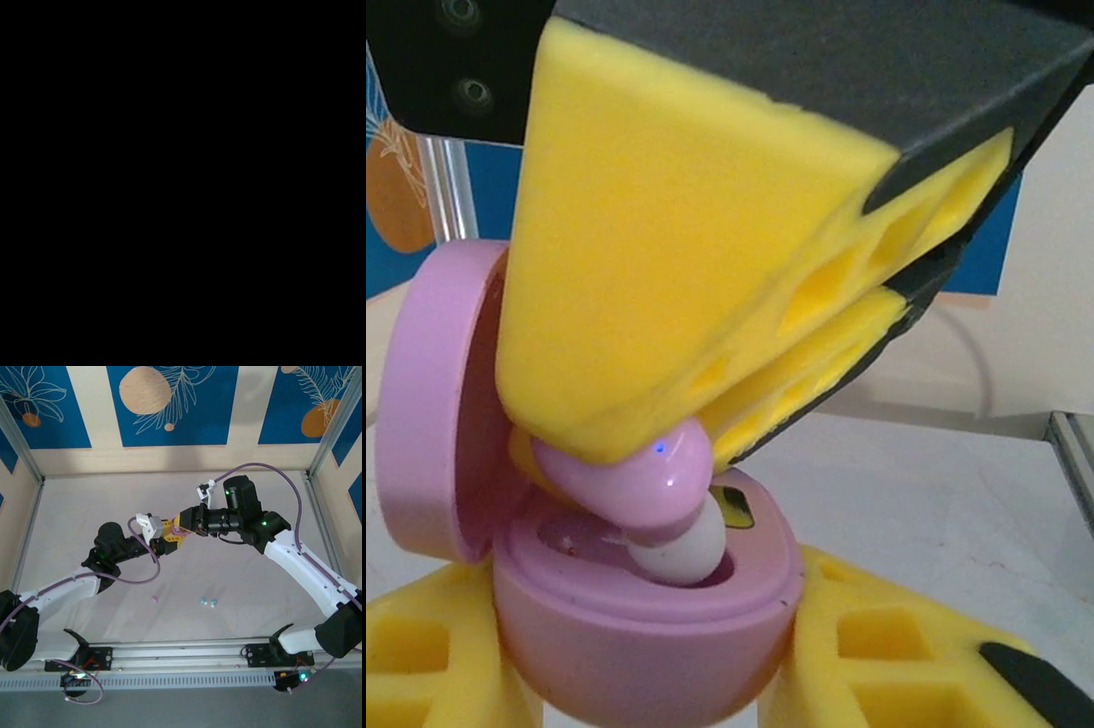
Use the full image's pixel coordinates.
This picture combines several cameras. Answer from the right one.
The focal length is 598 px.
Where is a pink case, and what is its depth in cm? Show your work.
Pixel: (641, 622)
Opposite edges: (388, 346), (757, 690)
Size in pixels = √((757 - 388)² + (690 - 346)²) = 504 px
True size ≈ 5.4 cm
Depth = focal length × true size / size in pixels = 598 × 5.4 / 504 = 6.4 cm
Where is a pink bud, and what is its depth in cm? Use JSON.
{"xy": [638, 483], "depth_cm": 5.7}
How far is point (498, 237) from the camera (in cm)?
79.7
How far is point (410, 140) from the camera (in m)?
0.727
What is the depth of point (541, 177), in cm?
5.3
